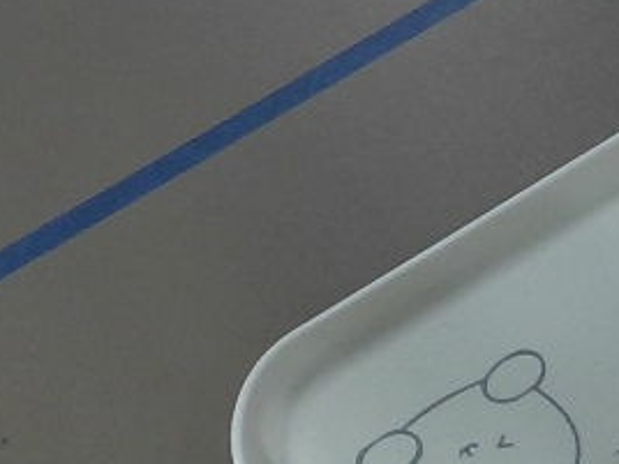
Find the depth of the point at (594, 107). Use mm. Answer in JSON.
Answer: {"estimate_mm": 343}
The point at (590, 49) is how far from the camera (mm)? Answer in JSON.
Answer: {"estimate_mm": 355}
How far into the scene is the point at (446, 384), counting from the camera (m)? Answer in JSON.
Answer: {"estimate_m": 0.298}
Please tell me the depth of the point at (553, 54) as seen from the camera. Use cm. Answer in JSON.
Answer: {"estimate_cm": 35.6}
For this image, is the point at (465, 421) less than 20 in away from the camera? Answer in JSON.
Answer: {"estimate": true}
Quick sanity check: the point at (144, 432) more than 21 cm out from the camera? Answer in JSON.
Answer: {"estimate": true}
